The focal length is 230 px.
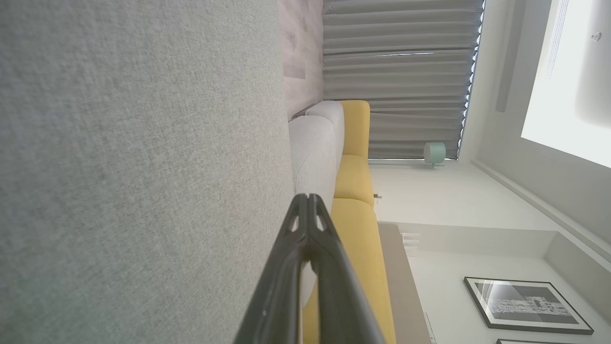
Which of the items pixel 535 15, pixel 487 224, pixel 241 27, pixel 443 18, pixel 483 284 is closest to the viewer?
pixel 241 27

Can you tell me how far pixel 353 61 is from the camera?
3.264 meters

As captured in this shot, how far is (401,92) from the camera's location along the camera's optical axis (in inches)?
130.08

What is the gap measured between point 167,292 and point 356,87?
365.7 centimetres

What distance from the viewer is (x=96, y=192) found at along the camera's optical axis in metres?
0.101

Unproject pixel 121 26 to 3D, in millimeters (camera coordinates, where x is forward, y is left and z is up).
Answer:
(105, 87, 75)

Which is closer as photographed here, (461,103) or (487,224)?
(487,224)

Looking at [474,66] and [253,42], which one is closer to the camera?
[253,42]

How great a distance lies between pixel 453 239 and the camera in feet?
6.486

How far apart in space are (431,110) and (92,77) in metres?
3.878

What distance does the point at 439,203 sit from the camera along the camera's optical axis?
2.313 meters

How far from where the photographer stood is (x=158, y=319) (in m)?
0.135

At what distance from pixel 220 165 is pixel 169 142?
0.167ft

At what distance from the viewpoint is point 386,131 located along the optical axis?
3537mm

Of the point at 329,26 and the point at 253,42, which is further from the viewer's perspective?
the point at 329,26

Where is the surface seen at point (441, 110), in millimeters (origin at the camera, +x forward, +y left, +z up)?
(3295, -1938, 1057)

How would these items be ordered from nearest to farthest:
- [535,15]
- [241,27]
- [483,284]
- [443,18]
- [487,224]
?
[241,27] → [483,284] → [487,224] → [535,15] → [443,18]

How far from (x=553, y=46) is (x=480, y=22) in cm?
105.5

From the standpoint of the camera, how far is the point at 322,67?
10.877 ft

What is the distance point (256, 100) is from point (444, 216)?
2277 millimetres

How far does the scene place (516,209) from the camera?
2.139 m

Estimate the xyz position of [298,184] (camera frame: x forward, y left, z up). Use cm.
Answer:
(66.5, 2.2, -0.2)

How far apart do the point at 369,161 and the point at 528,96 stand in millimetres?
1968
